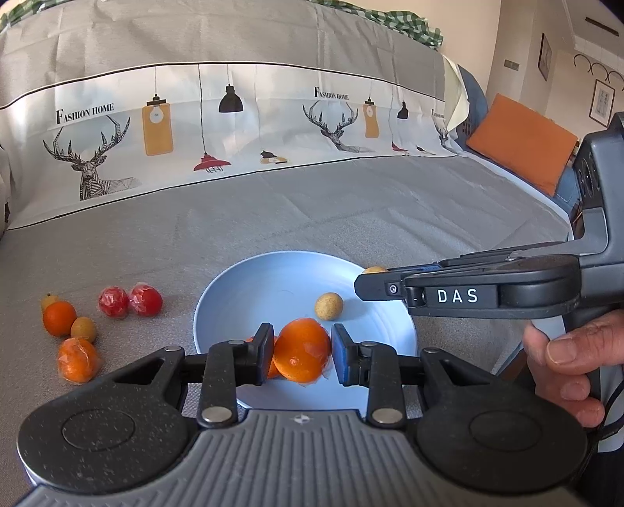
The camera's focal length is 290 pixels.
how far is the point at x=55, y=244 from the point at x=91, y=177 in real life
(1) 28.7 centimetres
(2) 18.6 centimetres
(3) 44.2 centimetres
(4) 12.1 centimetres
(2)

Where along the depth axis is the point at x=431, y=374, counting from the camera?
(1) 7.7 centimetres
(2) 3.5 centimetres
(1)

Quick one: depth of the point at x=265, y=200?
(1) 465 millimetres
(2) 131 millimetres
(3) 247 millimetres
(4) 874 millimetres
(1)

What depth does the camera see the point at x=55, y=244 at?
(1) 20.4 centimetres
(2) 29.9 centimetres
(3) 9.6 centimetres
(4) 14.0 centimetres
(2)

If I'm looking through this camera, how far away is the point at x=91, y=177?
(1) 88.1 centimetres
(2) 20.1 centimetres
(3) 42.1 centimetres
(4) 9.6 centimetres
(3)

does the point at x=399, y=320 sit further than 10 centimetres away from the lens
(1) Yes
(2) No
(1)

